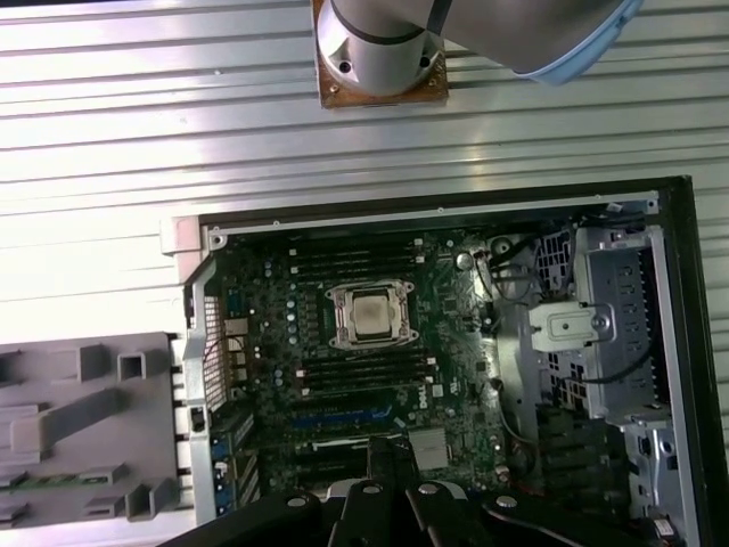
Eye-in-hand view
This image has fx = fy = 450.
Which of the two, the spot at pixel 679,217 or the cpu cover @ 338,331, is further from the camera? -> The cpu cover @ 338,331.
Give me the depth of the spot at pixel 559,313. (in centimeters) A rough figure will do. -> About 45 cm.
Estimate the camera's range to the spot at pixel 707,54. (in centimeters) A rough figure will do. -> About 58 cm.
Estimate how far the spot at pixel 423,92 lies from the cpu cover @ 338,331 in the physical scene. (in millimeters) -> About 309 mm.
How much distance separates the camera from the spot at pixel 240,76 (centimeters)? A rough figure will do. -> About 56 cm.
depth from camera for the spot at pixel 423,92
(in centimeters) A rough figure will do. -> About 56 cm.
